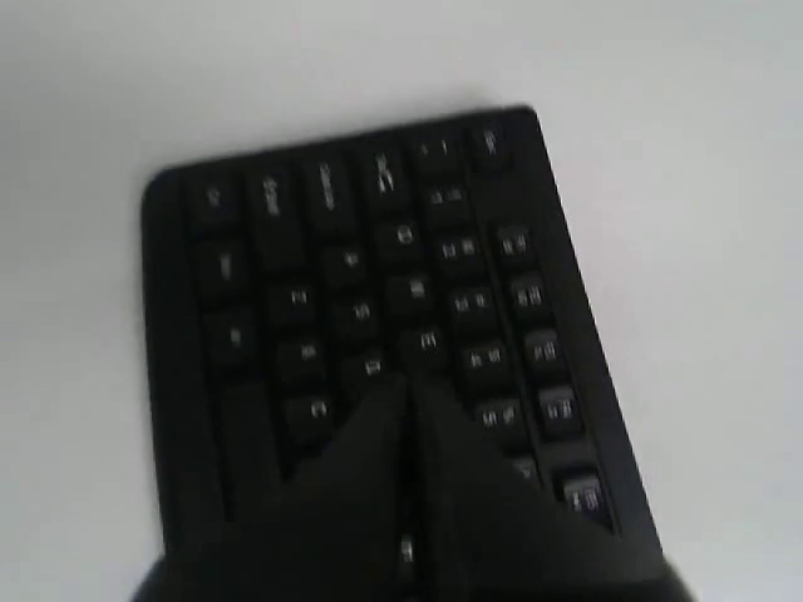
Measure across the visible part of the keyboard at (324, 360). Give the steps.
Actual size ~ 14.2 cm
Edges: (151, 382), (593, 327)
Size in the image = sqrt((593 - 151)**2 + (382 - 327)**2) = 445 px
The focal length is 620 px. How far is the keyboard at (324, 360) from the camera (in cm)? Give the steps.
Depth = focal length * actual size / size in the image = 620 * 14.2 / 445 = 19.8 cm
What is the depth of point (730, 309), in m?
0.223
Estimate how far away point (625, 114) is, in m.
0.237
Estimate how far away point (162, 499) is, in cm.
19.3
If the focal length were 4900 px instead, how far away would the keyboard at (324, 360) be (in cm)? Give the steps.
Depth = focal length * actual size / size in the image = 4900 * 14.2 / 445 = 156.4 cm
